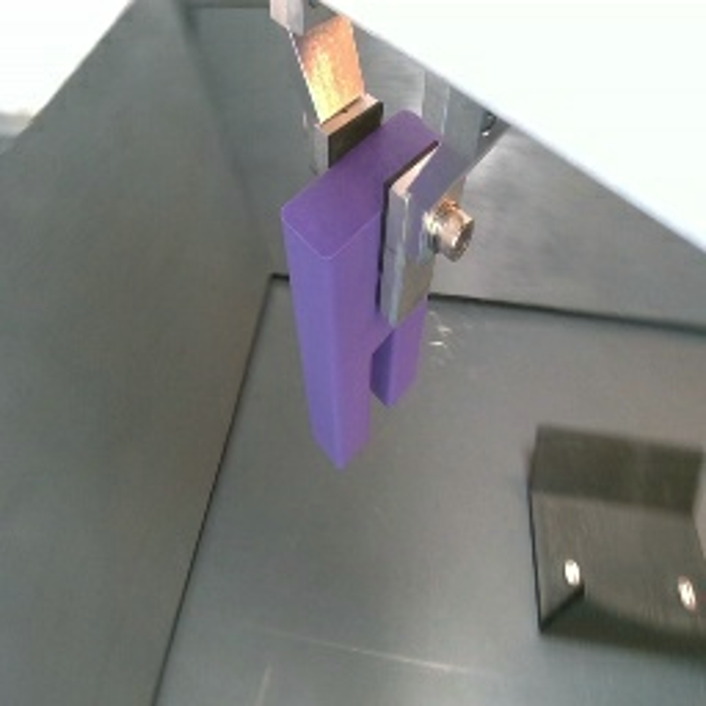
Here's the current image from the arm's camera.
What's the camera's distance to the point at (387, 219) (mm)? It's 130 mm away.
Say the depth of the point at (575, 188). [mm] Around 400 mm.
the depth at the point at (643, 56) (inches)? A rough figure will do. 2 in.
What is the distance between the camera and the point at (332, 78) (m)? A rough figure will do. 0.13 m or so.
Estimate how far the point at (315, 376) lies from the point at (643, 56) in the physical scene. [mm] Roughly 129 mm.
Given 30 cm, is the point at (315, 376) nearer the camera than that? yes
